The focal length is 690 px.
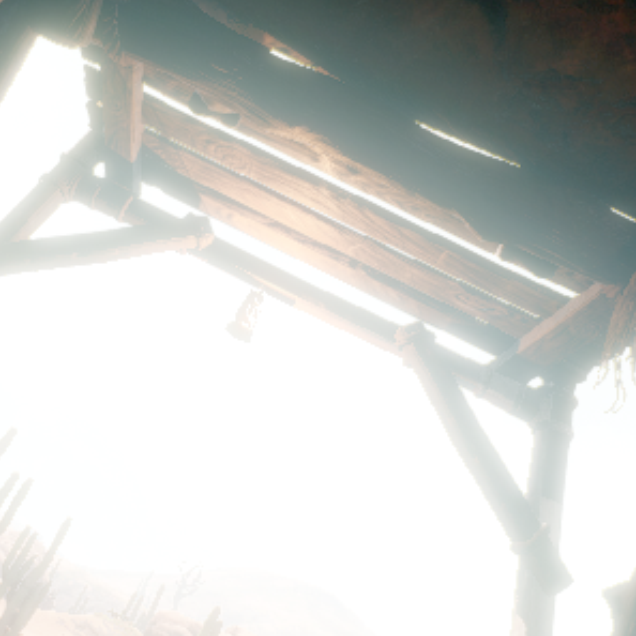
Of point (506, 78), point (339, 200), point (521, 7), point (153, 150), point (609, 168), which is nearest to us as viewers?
point (521, 7)

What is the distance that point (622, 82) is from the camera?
10.4 feet

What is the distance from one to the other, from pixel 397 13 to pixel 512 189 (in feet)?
3.75

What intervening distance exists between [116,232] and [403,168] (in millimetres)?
2806

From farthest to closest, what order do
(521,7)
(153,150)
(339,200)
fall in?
(153,150) > (339,200) > (521,7)

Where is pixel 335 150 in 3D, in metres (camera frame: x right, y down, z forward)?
(0.09, -0.98, 3.87)

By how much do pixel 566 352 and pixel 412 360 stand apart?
1.18 metres

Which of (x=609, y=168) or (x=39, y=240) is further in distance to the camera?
(x=39, y=240)

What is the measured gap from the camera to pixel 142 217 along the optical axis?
593 cm

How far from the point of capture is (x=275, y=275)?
6.03 metres

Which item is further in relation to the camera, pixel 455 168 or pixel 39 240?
pixel 39 240

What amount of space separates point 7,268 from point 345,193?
9.03 ft

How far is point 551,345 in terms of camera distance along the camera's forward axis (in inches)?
215

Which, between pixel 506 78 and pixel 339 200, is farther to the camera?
pixel 339 200

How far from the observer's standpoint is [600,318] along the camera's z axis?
4.96m

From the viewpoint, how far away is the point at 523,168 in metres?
3.90

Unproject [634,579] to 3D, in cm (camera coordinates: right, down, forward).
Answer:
(165, 133, 400)

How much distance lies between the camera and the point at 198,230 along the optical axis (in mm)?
5720

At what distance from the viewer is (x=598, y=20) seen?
2991 mm

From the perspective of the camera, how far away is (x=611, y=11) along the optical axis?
294 cm

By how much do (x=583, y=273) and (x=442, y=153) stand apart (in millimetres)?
1045

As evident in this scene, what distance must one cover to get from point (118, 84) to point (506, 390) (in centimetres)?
401

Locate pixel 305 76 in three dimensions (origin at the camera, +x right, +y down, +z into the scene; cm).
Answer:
(-8, -138, 373)
